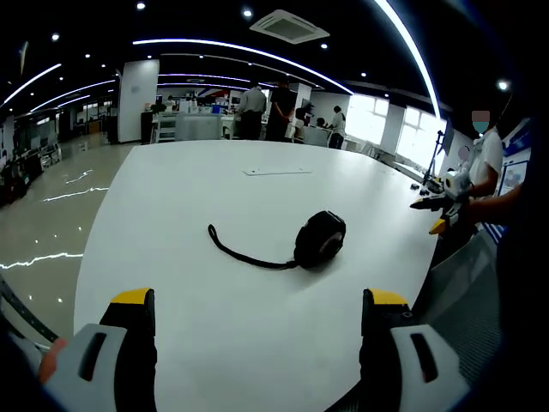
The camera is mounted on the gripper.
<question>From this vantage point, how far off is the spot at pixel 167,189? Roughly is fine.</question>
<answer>425 mm</answer>
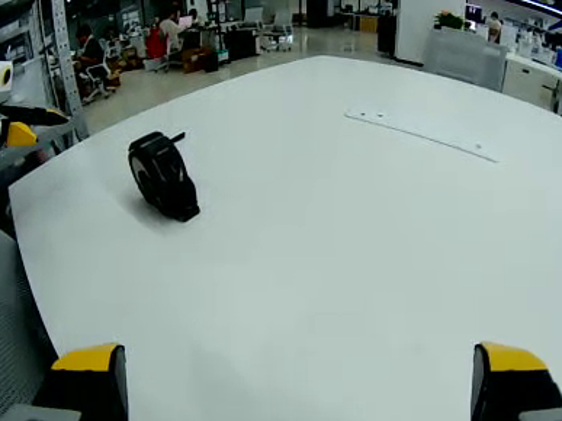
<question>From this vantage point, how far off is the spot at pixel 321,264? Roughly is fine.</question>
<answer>275 mm</answer>
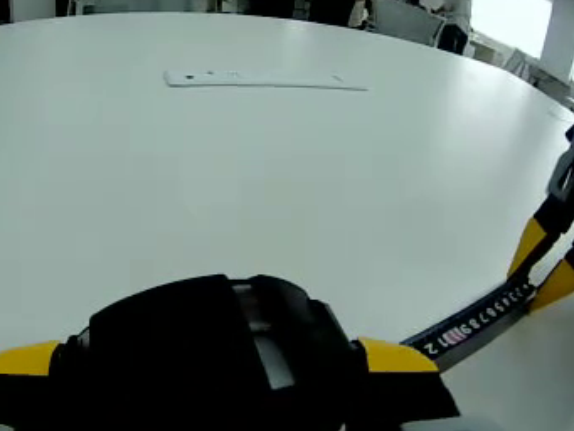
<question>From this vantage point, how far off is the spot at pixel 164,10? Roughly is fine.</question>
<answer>1276 mm</answer>
